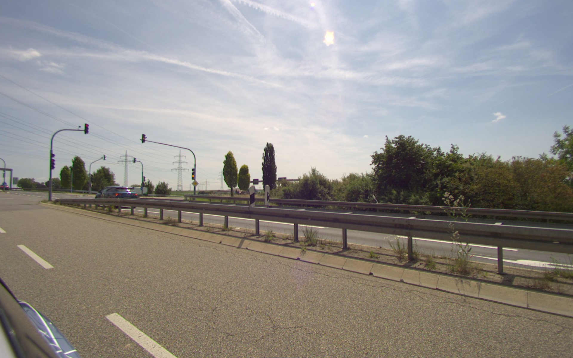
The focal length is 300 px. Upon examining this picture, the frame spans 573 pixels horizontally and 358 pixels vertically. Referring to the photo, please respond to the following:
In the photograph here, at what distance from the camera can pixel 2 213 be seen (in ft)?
50.6

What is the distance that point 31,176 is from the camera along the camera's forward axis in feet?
254

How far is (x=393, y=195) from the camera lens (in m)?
20.6

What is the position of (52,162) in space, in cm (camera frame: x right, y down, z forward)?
(-1834, -123, 2380)

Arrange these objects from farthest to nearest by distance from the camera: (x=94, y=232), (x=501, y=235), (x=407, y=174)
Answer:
(x=407, y=174) > (x=94, y=232) > (x=501, y=235)

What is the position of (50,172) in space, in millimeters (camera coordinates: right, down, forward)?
(-18539, -435, 23875)

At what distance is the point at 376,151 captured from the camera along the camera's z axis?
21.9m

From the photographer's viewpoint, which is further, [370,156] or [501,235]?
[370,156]

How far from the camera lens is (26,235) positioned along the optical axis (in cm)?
874

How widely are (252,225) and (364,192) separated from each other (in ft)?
40.7

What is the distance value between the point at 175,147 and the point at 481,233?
1268 inches

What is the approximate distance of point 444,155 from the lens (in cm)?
2095

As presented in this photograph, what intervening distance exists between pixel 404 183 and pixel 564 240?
19528 mm

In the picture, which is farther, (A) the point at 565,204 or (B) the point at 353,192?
(B) the point at 353,192

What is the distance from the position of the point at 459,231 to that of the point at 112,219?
40.8 feet

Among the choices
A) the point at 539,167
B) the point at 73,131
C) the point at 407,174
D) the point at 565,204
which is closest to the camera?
the point at 565,204

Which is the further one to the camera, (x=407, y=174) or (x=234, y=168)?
(x=234, y=168)

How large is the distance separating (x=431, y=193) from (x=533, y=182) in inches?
210

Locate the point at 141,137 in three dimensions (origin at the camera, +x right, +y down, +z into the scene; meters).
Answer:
(-14.07, -3.93, 29.83)

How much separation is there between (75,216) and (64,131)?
48.6ft

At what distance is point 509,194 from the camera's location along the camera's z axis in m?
15.4

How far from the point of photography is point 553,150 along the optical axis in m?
25.6

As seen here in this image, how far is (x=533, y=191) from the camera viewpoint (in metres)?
15.8
